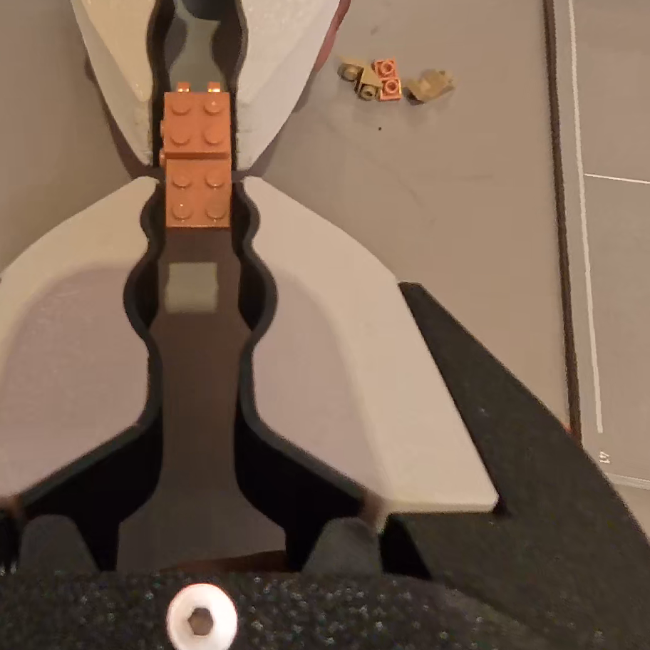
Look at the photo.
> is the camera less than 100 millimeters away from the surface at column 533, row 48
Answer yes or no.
No.
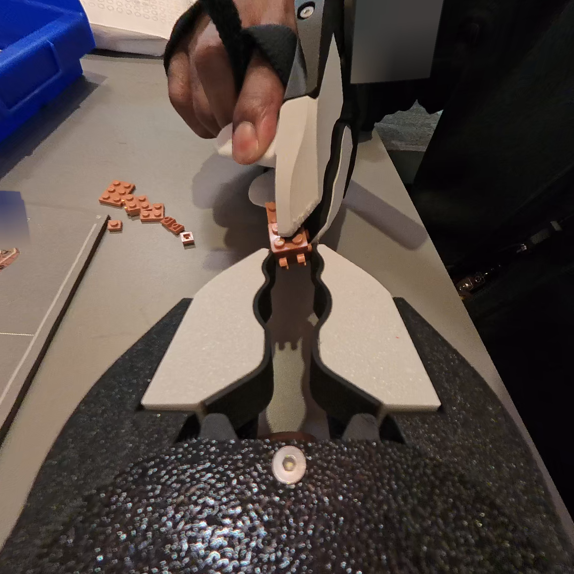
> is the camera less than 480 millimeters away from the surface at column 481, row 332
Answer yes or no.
Yes.
